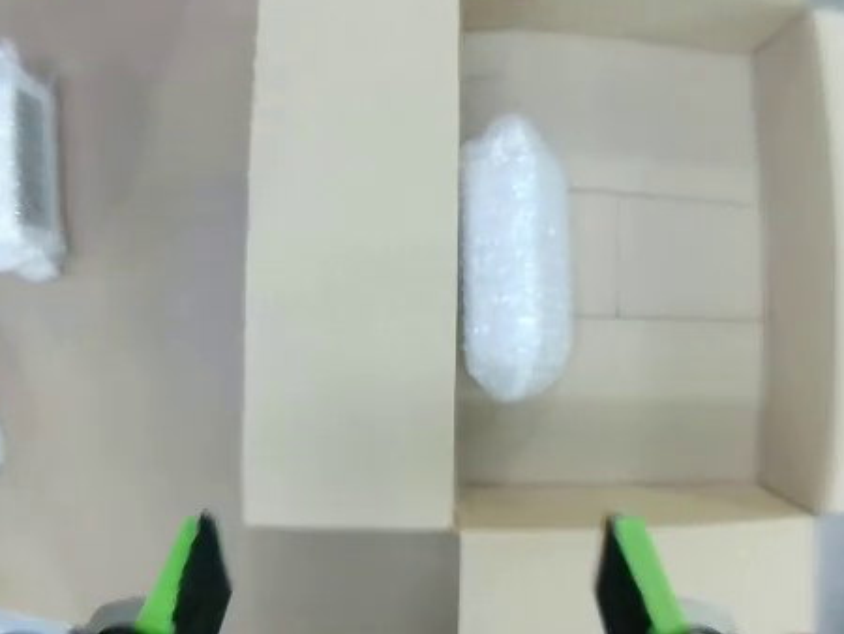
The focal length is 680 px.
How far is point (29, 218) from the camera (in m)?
0.456
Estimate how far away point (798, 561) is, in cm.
37.2
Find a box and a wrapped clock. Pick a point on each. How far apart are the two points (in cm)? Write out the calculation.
Box: pixel (826, 246), depth ≈ 38.1 cm
Wrapped clock: pixel (516, 263), depth ≈ 39.9 cm
Difference in the image plane ≈ 21.6 cm
Depth difference = 39.9 - 38.1 = 1.8 cm
Total distance = sqrt(difference in the image plane^2 + depth difference^2) = sqrt(21.6^2 + 1.8^2) = 21.7 cm
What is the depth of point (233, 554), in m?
0.510
